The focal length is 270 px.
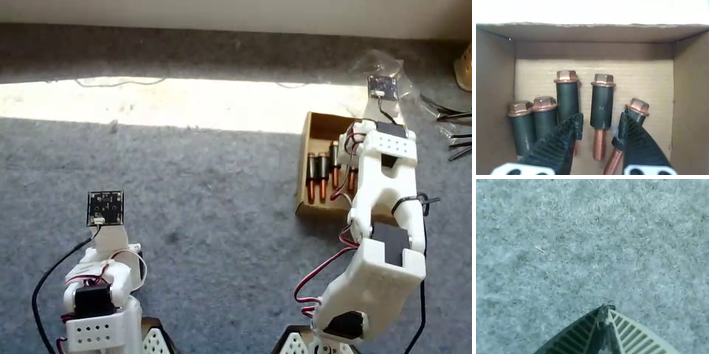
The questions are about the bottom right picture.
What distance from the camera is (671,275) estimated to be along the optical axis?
136 mm

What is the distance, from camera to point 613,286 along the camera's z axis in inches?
5.50

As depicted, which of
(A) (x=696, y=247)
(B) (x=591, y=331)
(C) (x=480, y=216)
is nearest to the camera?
(B) (x=591, y=331)

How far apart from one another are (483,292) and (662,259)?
0.318 feet

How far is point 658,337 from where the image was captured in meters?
0.101

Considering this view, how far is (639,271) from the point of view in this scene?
138 mm

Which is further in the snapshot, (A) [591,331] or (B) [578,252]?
(B) [578,252]

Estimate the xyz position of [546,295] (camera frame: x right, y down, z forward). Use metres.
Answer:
(-0.024, 0.015, 0.145)

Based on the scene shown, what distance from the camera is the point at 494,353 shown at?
0.145 m

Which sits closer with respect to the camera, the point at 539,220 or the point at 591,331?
the point at 591,331

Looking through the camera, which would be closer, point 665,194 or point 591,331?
point 591,331

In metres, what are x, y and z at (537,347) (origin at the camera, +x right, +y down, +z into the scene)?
(-0.028, 0.042, 0.142)

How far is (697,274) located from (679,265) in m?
0.010

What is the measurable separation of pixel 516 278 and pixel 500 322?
2.4 centimetres

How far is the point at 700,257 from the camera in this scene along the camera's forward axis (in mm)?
134

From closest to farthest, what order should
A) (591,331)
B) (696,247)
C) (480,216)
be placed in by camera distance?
1. (591,331)
2. (696,247)
3. (480,216)

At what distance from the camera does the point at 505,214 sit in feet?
0.508

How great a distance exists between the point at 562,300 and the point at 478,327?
0.047 meters

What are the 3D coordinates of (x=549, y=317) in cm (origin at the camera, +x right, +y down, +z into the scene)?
(-2.3, 2.7, 14.3)

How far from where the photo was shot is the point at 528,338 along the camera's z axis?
14.3cm

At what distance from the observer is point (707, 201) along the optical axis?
138mm

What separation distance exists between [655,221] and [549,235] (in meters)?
0.058

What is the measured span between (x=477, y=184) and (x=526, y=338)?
91mm
